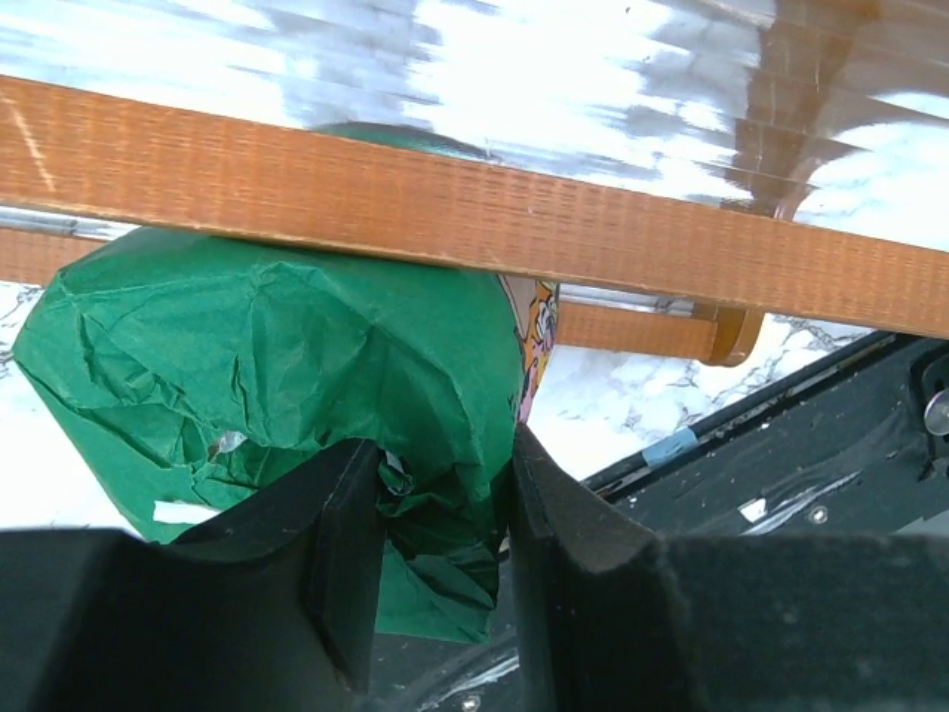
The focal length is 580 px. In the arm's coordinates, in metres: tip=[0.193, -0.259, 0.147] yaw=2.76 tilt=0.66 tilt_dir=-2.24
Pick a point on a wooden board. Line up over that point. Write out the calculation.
Wooden board: at (80, 152)
Going straight down, the gripper lands at: (453, 436)
Gap right in the image ~ -0.066 m
Gap up in the image ~ 0.065 m
Image right, in the arm's axes = (cos(yaw), sin(yaw)) = (cos(2.76), sin(2.76)) = (-0.928, 0.372)
Image up, in the arm's axes = (-sin(yaw), cos(yaw)) = (-0.372, -0.928)
Move = gap right * image right + gap up * image up = -0.066 * (-0.928, 0.372) + 0.065 * (-0.372, -0.928) = (0.037, -0.085) m
New position = tip + move = (0.193, -0.259) + (0.037, -0.085) = (0.230, -0.344) m
Length of the move = sqrt(0.037**2 + (-0.085)**2) = 0.093 m
Already lined up (within 0.02 m)? 0.093 >= 0.02, so no
